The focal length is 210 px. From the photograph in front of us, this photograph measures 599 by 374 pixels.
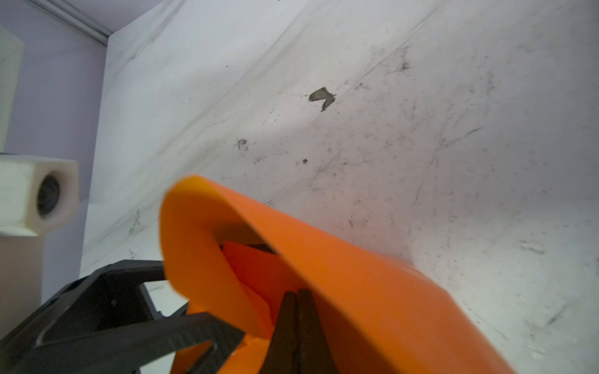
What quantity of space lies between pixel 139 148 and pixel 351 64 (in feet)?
1.281

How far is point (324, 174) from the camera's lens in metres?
0.235

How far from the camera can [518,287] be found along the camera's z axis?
160 millimetres

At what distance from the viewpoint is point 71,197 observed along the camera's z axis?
109 millimetres

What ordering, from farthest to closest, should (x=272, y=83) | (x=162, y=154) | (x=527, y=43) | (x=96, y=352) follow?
(x=162, y=154) > (x=272, y=83) > (x=527, y=43) > (x=96, y=352)

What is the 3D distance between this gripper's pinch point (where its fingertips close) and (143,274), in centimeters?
11.0

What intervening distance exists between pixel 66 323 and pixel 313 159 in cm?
21.2

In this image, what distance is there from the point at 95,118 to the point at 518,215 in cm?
74.2

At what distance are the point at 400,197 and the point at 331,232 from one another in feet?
0.245

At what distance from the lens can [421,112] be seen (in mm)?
203

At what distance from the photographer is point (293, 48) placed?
274 mm

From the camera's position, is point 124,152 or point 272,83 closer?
point 272,83

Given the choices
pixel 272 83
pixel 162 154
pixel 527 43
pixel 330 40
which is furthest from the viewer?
pixel 162 154

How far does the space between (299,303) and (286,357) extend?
23 millimetres

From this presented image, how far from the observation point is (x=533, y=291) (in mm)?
156

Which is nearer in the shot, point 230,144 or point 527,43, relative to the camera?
point 527,43

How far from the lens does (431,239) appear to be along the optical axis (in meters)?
0.186

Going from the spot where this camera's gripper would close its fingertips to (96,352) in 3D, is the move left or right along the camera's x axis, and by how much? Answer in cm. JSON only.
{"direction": "left", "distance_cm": 7.4}

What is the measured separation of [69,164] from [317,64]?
24.1 centimetres

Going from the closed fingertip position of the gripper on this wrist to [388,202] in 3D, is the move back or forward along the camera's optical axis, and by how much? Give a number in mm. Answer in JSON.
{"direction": "forward", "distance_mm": 110}

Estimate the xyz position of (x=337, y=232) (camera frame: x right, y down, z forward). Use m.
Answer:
(0.043, 0.051, 0.221)

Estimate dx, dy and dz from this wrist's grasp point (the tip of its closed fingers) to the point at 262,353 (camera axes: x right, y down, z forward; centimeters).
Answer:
(-1.7, 3.8, 2.0)

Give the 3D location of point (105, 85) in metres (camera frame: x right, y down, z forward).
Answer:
(-0.436, -0.204, 0.481)

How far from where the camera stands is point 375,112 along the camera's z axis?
22.1cm

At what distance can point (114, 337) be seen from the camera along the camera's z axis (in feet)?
0.280

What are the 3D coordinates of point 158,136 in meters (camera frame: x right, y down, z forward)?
(-0.242, -0.073, 0.372)

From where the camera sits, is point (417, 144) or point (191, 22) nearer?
point (417, 144)
